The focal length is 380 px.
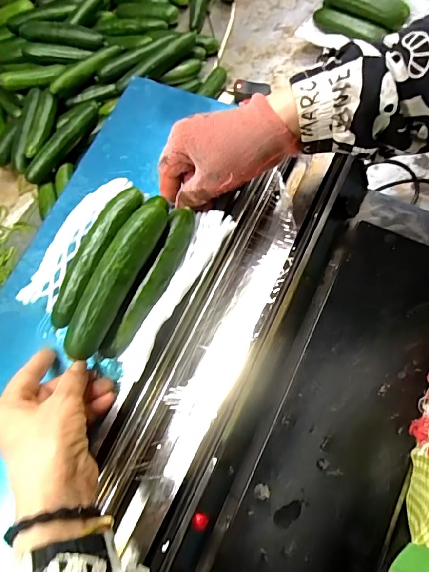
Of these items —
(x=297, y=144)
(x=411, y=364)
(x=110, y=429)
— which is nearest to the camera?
(x=297, y=144)

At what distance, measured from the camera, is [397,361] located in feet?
1.22

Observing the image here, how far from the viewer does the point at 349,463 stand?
1.142 feet

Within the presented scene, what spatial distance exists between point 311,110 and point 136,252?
171 millimetres

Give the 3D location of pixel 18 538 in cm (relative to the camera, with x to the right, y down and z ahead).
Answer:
(-11.4, 14.7, 22.3)

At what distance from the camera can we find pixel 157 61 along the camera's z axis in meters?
0.61

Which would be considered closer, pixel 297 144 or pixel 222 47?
pixel 297 144

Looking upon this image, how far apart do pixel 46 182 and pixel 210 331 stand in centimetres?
38.5

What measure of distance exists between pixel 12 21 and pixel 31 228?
0.40 metres

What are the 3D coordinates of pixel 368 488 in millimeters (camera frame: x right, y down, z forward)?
(136, 179, 340)

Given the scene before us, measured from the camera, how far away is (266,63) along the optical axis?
0.65 meters

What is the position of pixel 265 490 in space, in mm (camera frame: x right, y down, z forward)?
(46, 186, 350)

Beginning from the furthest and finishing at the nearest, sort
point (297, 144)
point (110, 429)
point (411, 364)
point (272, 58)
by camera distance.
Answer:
point (272, 58) → point (411, 364) → point (110, 429) → point (297, 144)

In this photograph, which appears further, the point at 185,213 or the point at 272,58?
the point at 272,58

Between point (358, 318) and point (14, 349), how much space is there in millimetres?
345

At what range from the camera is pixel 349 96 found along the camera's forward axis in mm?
269

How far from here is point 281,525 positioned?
1.118ft

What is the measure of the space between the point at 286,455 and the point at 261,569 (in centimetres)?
9.5

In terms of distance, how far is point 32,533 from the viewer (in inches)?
8.78

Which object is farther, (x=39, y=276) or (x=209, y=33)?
(x=209, y=33)

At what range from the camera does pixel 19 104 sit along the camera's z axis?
0.65m

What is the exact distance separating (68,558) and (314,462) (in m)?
0.22

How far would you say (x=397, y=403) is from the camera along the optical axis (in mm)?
362
